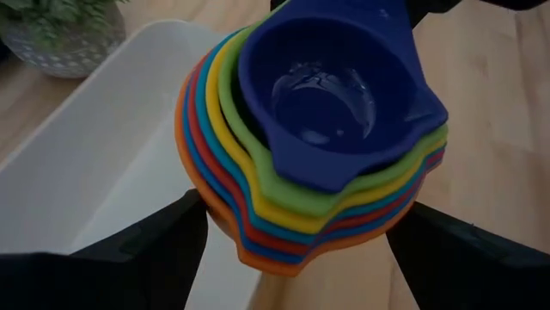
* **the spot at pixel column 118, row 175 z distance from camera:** 0.22 m
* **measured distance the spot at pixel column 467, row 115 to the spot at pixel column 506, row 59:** 0.14 m
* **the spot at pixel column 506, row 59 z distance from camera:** 0.36 m
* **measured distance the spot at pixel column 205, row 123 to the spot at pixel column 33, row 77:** 0.29 m
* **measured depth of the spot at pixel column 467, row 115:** 0.30 m
